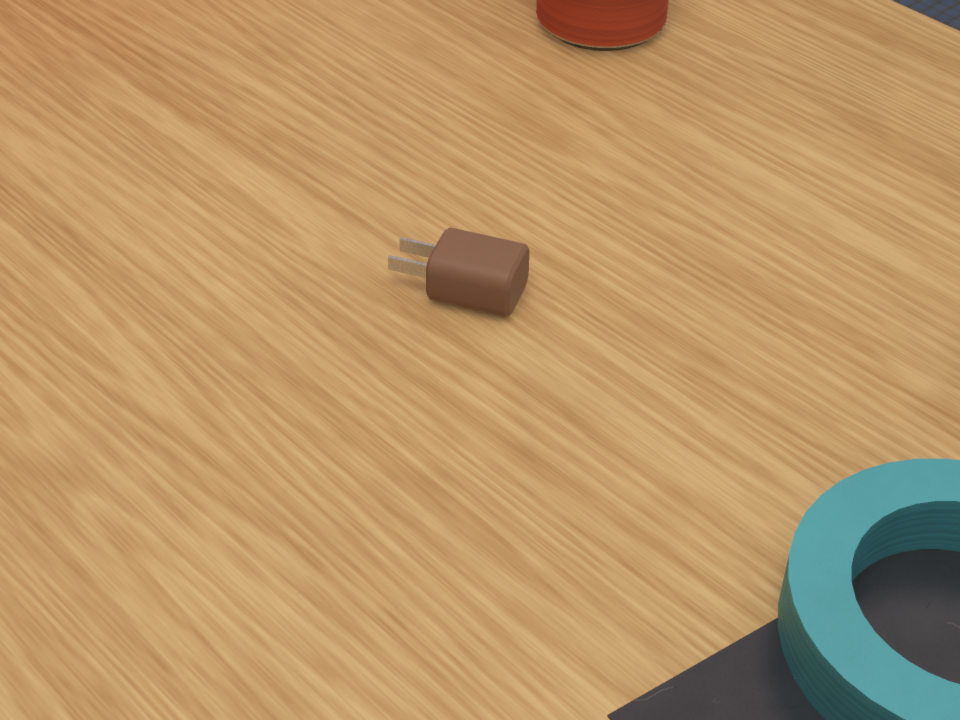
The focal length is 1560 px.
(1) The spot at column 432, row 335 is further than the spot at column 838, row 644 by how much? (in cm) Tell me briefly.
Solution: Close to 14.0 cm.
(2) In this picture, how far from the camera is the charger at pixel column 469, row 270? (in cm) Tell me briefly.
Solution: The depth is 60.7 cm.
(3) How much distance lies between the charger at pixel column 469, row 270 and the spot at column 838, row 644, point to point? (in cm) Tell me briefly.
Solution: Just about 21.4 cm.
(4) I need to know which is nearer the camera, the spot at column 601, row 9 or the spot at column 842, row 626. Tell me briefly.
Solution: The spot at column 842, row 626 sits closer.
